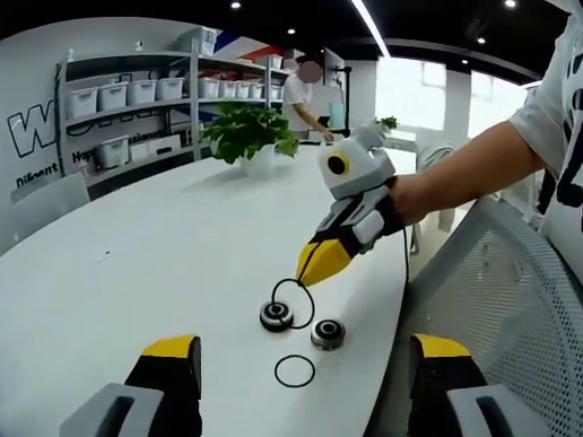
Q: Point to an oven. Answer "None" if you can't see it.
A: None
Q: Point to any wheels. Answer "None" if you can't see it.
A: (x=275, y=316)
